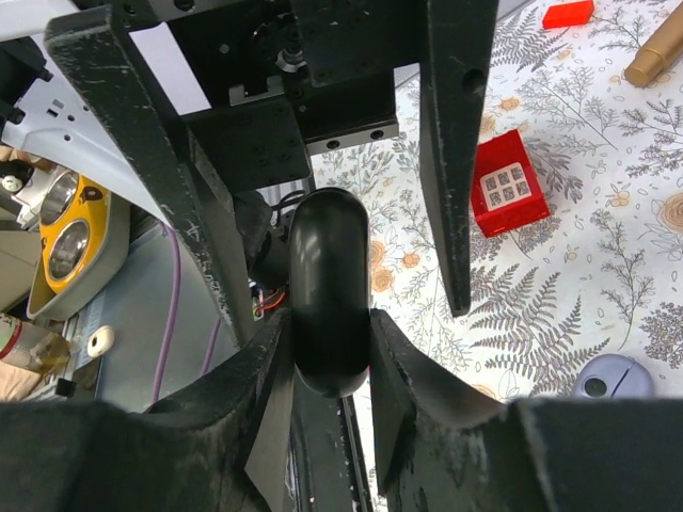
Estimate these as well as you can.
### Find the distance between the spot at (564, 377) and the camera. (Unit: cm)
Its depth is about 36.7 centimetres.

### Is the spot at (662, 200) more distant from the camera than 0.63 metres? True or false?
False

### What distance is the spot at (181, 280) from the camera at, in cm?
The camera is 73.9 centimetres from the spot at (181, 280).

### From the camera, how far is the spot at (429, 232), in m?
Roughly 0.514 metres.

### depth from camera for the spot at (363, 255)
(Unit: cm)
About 13.5 centimetres.

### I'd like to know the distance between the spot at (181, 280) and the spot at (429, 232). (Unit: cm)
42.5 centimetres

